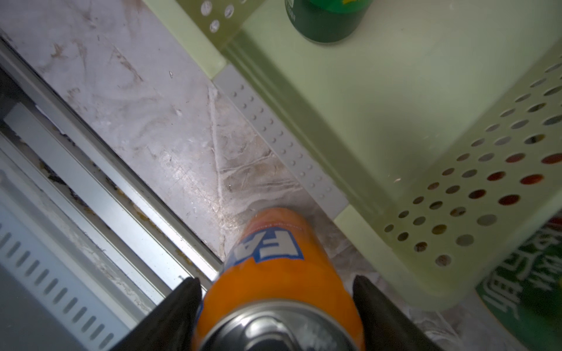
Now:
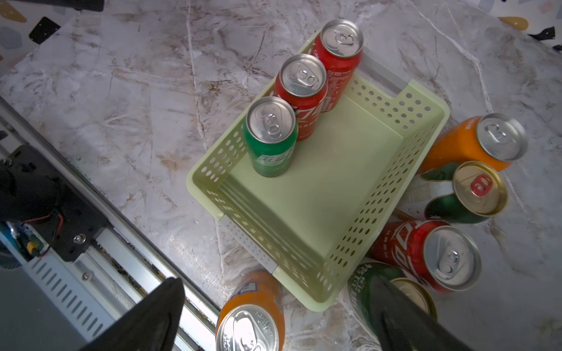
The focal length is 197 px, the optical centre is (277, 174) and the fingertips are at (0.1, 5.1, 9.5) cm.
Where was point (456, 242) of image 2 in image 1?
out of view
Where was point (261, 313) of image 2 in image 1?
[320, 332]
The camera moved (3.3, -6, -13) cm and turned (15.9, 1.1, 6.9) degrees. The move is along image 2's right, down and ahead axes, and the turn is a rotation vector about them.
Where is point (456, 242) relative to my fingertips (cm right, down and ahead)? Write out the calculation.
Same point in image 1: out of view, so can't triangulate
Depth by eye: about 19.3 cm
Right of the camera: about 17.6 cm
Down from the camera: about 6.2 cm
From the fingertips = (right, down, depth) - fingertips = (17.6, 6.2, 19.3) - (0.1, 5.1, 9.5) = (17.5, 1.1, 9.8) cm
If I closed now, would that point be between the fingertips? no
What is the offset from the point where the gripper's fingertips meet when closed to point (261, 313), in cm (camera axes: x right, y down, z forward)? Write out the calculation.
Same point in image 1: (320, 332)
Lens distortion: small
With the camera's turn undone = (320, 332) rotated by (-15.9, -1.1, -6.9) degrees = (359, 440)
Disparity in y = 440 - 313 = 127 px
Pixels from centre = 440 - 174 = 266 px
Depth = (focal length * move down - pixels from centre * move ahead) / disparity = (197 * (-6) - 266 * (-13)) / 127 = (-1182 - (-3458)) / 127 = 2276 / 127 = 17.9 cm
Right of the camera: about -1.4 cm
Down from the camera: about 11.8 cm
From the fingertips = (right, down, depth) - fingertips = (-1.4, 11.8, 17.9) - (0.1, 5.1, 9.5) = (-1.5, 6.7, 8.4) cm
If I closed now, would that point be between the fingertips? no
